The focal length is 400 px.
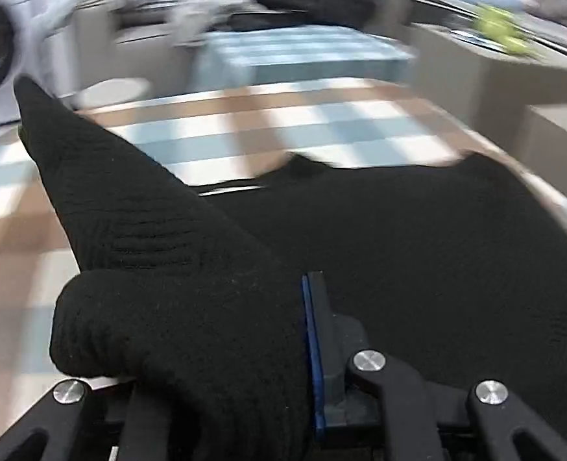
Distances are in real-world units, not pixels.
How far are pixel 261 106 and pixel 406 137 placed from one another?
22.1 cm

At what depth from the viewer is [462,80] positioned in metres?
0.981

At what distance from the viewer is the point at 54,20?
55.13 inches

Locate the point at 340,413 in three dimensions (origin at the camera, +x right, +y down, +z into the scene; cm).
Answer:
(1.1, 3.7, 7.4)

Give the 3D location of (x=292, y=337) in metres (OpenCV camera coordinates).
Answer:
(0.002, 0.027, 0.097)

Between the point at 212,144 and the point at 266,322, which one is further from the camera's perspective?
the point at 212,144

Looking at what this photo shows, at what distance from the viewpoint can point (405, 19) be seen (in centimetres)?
258.5

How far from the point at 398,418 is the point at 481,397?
0.018 m

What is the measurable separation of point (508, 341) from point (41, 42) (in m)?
2.192

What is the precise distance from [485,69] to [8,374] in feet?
3.578

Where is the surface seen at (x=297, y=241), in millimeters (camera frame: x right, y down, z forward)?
(11, 9, 307)

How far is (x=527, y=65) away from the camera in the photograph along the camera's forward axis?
0.796m

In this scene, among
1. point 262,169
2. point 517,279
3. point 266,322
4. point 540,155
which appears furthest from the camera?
point 540,155

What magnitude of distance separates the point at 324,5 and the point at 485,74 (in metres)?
1.188

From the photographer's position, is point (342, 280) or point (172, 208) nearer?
point (172, 208)

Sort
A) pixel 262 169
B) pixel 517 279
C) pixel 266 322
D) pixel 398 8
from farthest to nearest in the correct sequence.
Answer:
pixel 398 8, pixel 262 169, pixel 517 279, pixel 266 322

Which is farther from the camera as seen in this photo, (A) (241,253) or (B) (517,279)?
(B) (517,279)

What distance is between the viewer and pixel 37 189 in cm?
39.9

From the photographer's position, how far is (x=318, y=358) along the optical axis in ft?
0.289

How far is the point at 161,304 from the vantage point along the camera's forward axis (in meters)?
0.094

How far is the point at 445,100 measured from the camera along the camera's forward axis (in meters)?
1.103

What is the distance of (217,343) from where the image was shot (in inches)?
3.49

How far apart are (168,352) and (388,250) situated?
0.768 ft
